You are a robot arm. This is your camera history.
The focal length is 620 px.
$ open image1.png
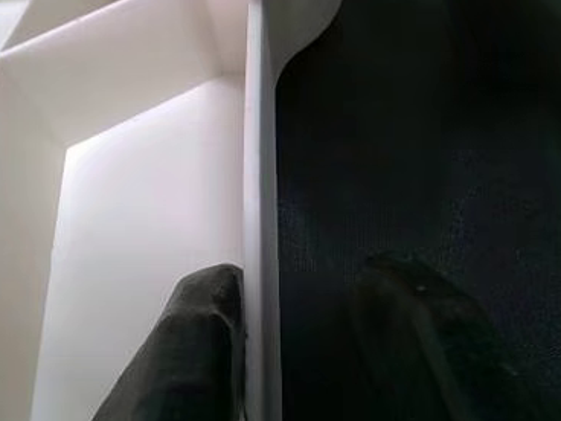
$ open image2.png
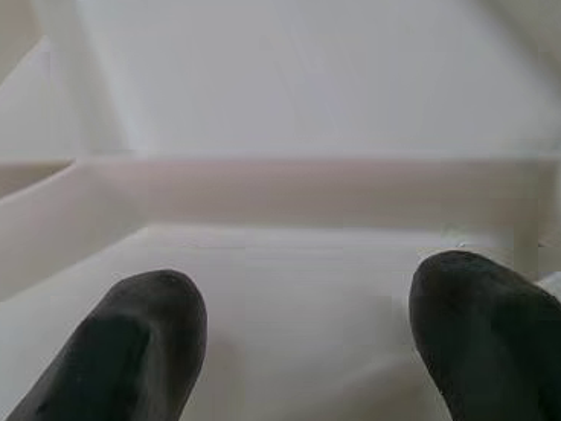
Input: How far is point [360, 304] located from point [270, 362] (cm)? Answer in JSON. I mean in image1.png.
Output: {"estimate_cm": 2.4}
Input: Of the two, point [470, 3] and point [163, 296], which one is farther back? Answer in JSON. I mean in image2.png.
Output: {"estimate": "point [470, 3]"}
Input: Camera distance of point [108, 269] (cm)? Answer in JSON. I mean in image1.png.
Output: {"estimate_cm": 10.0}
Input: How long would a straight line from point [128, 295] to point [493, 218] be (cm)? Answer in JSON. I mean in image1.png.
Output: {"estimate_cm": 5.7}
